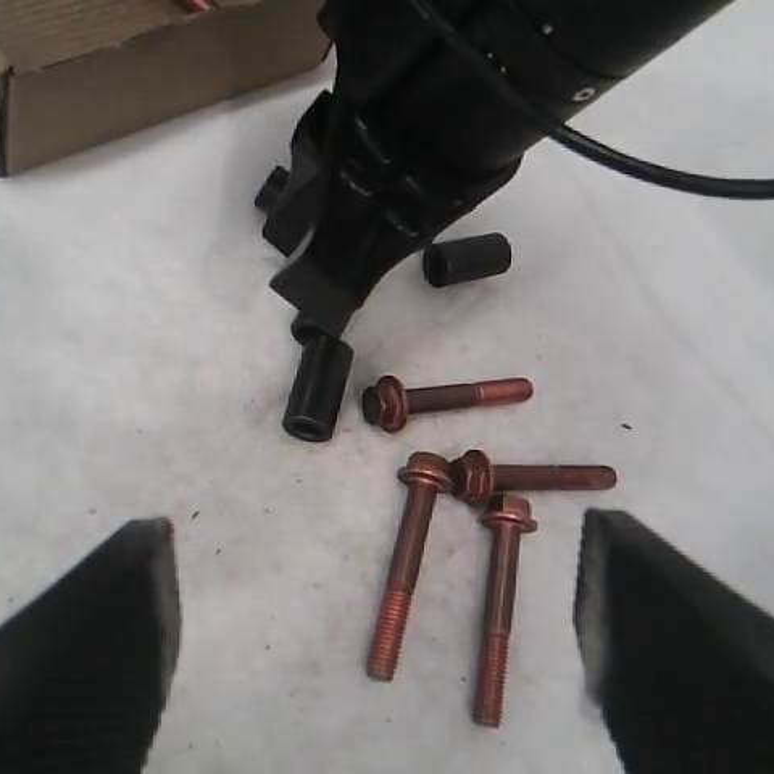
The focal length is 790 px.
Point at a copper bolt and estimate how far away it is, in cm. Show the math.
Pixel: (426, 474)
Edge pixels: (392, 677), (429, 453)
Apparent span = sqrt((429 - 392)**2 + (677 - 453)**2) = 227 px
Physical span ~ 7.3 cm
Depth = focal length * physical span / apparent span = 790 * 7.3 / 227 = 25.4 cm
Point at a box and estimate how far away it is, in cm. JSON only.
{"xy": [42, 79], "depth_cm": 23.6}
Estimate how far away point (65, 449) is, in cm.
23.9
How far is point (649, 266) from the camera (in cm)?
37.5
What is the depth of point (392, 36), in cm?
18.9
